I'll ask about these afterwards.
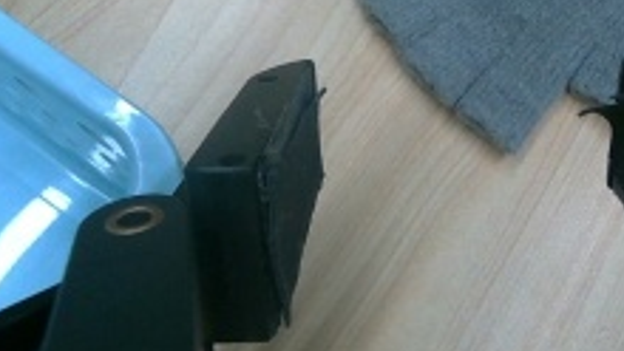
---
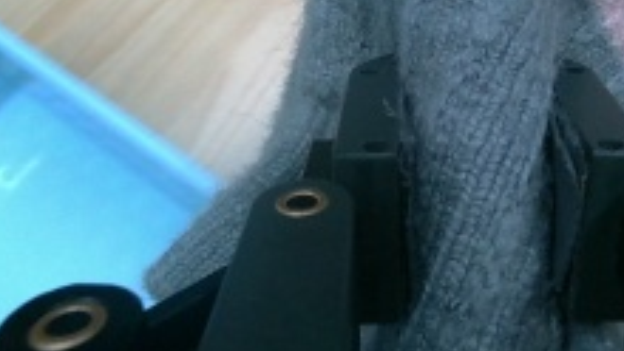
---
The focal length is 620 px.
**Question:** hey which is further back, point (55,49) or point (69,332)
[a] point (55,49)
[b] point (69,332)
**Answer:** [a]

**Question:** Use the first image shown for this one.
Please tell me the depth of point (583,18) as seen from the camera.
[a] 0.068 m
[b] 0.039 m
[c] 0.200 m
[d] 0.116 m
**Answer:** [c]

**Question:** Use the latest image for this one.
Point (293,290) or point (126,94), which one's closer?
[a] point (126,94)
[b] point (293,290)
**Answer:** [b]

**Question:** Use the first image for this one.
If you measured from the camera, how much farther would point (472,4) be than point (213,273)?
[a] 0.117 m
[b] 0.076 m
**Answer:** [a]

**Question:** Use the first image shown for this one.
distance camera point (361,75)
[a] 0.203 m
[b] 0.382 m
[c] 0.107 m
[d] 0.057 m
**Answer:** [a]

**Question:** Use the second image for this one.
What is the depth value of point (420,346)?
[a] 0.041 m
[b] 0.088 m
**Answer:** [b]

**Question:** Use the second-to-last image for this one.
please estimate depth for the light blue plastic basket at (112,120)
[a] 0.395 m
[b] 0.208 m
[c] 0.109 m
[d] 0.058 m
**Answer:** [c]

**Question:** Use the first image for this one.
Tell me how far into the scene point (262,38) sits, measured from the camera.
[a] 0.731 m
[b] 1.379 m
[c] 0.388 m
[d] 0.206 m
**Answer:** [d]

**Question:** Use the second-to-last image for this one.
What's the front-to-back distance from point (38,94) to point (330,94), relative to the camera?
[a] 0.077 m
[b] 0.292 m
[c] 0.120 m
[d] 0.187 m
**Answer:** [a]

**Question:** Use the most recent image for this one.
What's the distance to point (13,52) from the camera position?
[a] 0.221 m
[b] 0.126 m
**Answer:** [a]

